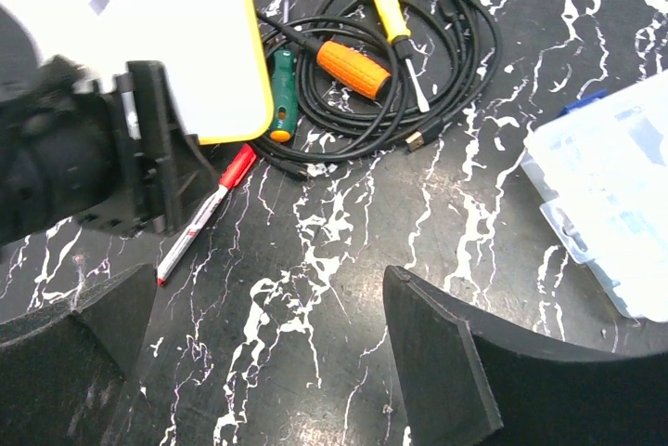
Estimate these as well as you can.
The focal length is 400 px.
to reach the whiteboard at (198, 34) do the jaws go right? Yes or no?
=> no
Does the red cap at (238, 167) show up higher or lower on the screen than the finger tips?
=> higher
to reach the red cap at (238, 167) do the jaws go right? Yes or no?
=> no
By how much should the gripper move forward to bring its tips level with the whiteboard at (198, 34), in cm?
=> roughly 20.3 cm
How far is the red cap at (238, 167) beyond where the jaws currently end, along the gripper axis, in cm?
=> roughly 17.6 cm
